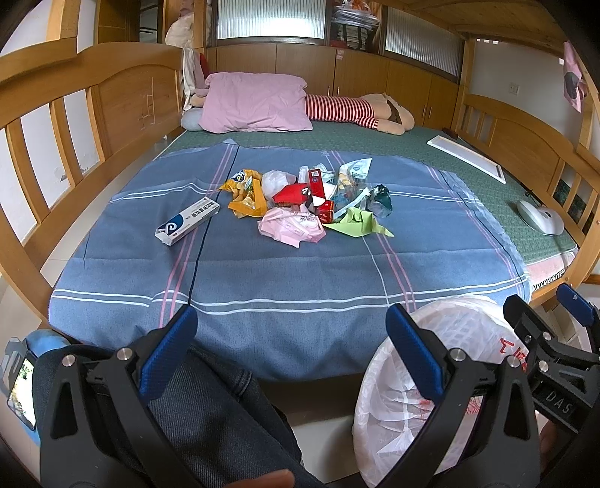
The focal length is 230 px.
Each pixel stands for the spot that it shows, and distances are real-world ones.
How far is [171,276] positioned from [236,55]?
1.457 metres

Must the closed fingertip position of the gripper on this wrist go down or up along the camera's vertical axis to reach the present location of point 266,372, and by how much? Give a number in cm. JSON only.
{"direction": "down", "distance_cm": 13.7}

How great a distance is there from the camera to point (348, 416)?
44.9 cm

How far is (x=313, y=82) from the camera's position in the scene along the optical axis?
122.9 centimetres

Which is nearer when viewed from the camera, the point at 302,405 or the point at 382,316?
the point at 382,316

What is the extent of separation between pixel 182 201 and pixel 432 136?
4.873 feet

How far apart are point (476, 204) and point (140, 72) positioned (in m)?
1.206

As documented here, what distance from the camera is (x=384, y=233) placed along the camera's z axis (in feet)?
1.252

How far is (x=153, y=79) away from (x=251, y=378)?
1.009m

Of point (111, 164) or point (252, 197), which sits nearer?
point (252, 197)

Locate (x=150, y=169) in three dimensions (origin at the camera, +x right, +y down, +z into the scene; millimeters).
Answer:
(-440, -227, 602)

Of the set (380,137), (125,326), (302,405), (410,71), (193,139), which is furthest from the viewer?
(410,71)

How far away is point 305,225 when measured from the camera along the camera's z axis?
0.366 meters

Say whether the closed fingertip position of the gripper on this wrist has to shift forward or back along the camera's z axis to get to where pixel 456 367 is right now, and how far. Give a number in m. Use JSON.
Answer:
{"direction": "back", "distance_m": 0.075}

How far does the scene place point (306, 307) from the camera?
0.295m

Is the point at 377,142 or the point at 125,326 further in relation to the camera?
the point at 377,142

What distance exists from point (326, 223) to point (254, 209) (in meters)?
0.129

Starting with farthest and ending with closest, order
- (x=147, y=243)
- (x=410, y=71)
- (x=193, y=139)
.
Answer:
(x=410, y=71) → (x=193, y=139) → (x=147, y=243)

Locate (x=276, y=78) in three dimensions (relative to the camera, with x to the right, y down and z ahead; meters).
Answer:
(-0.072, -0.828, 0.958)

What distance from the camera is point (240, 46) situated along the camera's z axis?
40.68 inches

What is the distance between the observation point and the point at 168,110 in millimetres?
803

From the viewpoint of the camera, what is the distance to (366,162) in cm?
44.9

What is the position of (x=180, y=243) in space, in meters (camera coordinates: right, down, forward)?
(-0.193, 0.002, 0.372)

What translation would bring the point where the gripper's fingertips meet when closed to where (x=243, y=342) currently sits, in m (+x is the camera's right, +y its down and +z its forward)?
(-0.057, 0.088, 0.129)

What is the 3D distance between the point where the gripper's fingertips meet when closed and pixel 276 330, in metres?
0.164

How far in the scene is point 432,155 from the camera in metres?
0.857

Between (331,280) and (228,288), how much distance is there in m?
0.148
